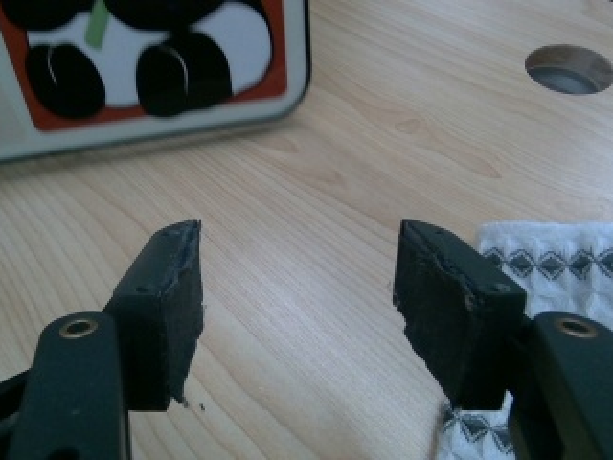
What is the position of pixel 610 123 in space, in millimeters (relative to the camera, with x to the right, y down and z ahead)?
(170, -60, 251)

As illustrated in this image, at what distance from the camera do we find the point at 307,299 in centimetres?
19.6

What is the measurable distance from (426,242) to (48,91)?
0.729ft

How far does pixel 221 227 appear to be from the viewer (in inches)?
8.62

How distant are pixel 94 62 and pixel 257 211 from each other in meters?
0.118

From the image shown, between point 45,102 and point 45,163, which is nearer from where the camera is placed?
point 45,102

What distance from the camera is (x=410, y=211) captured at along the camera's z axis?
22.2cm

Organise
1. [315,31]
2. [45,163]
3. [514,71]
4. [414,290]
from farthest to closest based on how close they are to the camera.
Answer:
[315,31]
[514,71]
[45,163]
[414,290]

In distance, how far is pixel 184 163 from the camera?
24.4 centimetres

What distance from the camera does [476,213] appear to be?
22.0cm

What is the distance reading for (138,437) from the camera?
6.45 inches

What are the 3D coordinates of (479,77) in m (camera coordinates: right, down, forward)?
(0.109, -0.097, 0.276)

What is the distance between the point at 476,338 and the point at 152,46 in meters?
0.214

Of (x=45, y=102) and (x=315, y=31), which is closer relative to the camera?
(x=45, y=102)

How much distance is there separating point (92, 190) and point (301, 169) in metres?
0.124

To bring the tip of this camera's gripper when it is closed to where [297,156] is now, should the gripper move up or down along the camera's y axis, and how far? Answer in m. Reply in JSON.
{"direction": "up", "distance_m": 0.050}

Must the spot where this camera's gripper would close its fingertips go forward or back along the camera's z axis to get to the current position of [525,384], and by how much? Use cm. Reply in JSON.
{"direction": "back", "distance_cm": 4.3}

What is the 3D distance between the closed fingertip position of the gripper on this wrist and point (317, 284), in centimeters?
9.0

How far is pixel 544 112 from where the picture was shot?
25.8cm

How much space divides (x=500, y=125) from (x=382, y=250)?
0.112 meters

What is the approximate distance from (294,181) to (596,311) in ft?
0.477

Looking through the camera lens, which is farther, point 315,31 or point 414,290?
point 315,31

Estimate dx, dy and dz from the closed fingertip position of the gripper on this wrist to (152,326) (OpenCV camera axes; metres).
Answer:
(-0.023, 0.010, -0.046)

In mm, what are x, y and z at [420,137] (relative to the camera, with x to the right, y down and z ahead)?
(65, -54, 250)

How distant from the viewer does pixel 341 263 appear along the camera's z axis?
0.675ft

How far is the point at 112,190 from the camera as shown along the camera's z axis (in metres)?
0.235

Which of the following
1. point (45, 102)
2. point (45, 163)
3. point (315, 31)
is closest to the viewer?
point (45, 102)
